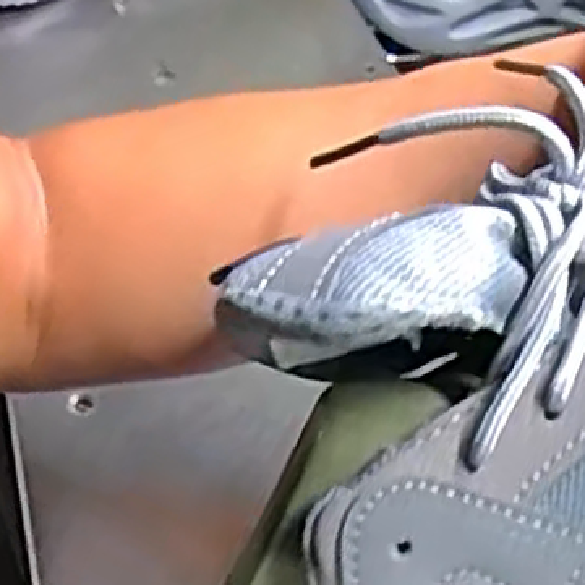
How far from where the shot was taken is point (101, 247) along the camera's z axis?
0.373 meters

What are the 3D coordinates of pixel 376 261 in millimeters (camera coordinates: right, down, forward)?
(16, -6, 212)

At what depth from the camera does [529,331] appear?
8.93 inches

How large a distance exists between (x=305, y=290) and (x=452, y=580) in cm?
6.5

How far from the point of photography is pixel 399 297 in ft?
0.676

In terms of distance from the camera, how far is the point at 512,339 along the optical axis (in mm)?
229

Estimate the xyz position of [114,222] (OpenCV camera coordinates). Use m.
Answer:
(-0.057, -0.023, 0.373)

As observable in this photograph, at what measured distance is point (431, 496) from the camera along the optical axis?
0.735ft

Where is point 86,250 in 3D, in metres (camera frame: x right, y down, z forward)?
(-0.066, -0.014, 0.373)

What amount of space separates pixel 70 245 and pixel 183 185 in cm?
4.1

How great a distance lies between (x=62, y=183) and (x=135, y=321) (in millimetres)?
50

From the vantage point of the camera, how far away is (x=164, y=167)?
1.210ft

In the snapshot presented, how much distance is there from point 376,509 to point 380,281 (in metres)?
0.048

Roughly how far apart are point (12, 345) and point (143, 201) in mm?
61

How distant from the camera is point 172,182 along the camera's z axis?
369mm

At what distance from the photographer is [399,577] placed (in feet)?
0.739

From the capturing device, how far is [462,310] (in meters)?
0.209
